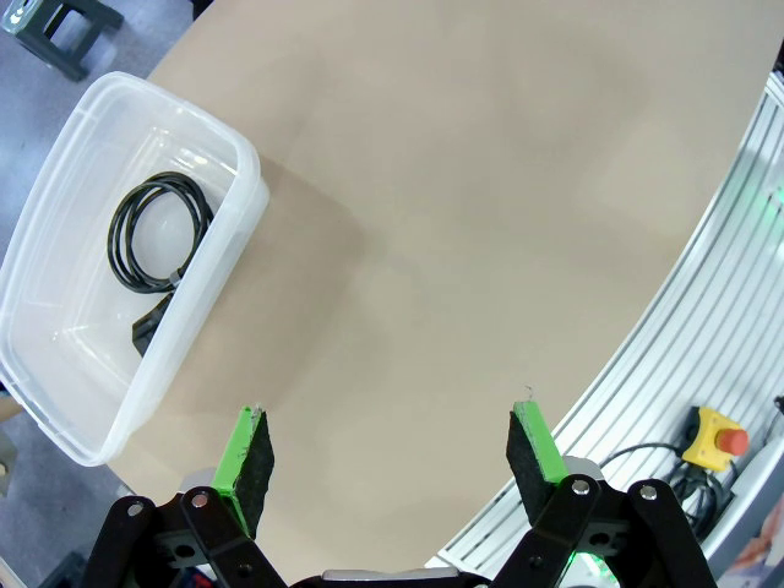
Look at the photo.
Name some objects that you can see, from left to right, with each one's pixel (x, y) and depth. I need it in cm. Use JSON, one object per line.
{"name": "clear plastic container", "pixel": [67, 355], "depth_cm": 41.8}
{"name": "coiled black cable", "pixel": [123, 262], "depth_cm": 40.6}
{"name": "coiled black cable", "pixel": [686, 479], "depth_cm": 52.8}

